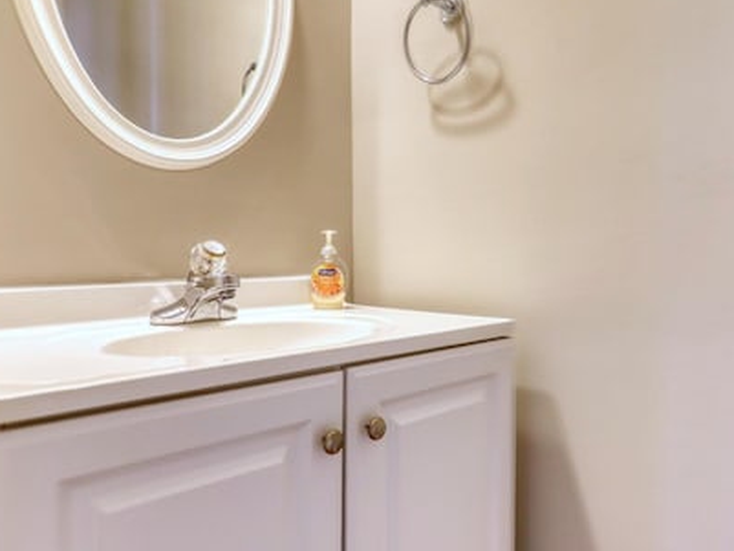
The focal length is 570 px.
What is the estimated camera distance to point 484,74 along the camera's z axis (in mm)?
1092

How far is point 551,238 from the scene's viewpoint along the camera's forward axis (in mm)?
999

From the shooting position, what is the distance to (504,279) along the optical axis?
3.54ft

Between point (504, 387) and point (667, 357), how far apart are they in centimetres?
26

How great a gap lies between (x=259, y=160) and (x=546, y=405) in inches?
29.9

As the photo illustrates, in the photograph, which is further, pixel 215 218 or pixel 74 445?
pixel 215 218

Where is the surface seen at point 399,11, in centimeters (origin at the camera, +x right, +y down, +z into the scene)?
(8, -58, 124)

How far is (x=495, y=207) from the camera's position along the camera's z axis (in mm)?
1085

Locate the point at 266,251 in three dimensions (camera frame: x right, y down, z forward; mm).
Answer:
(-210, -52, 1231)

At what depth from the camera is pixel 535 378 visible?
105 centimetres

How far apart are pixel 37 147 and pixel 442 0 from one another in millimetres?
775

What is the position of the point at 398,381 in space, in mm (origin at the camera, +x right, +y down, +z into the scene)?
(46, 149, 809)

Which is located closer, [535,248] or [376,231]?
[535,248]

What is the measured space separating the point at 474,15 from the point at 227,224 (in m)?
0.65

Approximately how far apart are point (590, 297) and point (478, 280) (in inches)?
9.2

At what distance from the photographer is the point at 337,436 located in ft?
2.41

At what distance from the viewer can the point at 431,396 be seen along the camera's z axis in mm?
857

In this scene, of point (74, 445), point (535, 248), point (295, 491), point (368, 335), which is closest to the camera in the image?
point (74, 445)

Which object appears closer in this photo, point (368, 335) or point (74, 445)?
point (74, 445)

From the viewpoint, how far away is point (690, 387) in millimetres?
845

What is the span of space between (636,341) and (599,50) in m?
0.49

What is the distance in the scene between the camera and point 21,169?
0.95 meters

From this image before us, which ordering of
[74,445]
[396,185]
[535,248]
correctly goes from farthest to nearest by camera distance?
[396,185] > [535,248] > [74,445]
